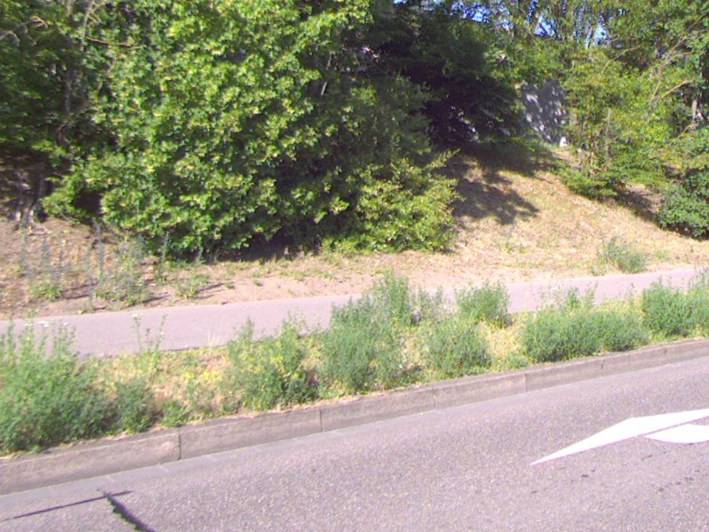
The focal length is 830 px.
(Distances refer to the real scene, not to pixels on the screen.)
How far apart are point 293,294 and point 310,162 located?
344 centimetres

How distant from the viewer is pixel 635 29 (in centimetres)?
2095

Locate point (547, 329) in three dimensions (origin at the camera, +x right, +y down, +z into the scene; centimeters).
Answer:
(170, 53, 723)

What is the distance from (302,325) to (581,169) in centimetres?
1223

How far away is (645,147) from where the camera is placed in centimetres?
2060

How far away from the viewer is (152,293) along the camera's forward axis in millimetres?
9665

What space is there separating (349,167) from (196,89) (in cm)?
308

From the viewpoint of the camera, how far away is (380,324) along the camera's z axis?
7.43 metres

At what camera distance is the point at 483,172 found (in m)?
17.4

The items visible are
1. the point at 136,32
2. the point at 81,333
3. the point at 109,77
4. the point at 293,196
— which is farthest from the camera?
the point at 136,32

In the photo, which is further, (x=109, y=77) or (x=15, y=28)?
(x=109, y=77)

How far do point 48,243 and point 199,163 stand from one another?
2.03 metres

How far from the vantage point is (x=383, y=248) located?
12.7m

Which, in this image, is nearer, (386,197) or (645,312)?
(645,312)

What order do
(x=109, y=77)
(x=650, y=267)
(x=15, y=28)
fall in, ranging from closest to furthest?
(x=15, y=28), (x=109, y=77), (x=650, y=267)

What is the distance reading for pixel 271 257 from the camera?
37.8 ft

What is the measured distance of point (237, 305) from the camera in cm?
949

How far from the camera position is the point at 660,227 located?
57.3 ft

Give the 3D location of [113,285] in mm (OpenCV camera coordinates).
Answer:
(-2594, 189, 9403)

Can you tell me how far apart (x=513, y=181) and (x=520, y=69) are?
231cm

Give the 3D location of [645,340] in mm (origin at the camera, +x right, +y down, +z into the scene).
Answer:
(2911, 716, 8131)

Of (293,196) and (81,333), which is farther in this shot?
(293,196)

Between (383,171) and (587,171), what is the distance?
741 centimetres
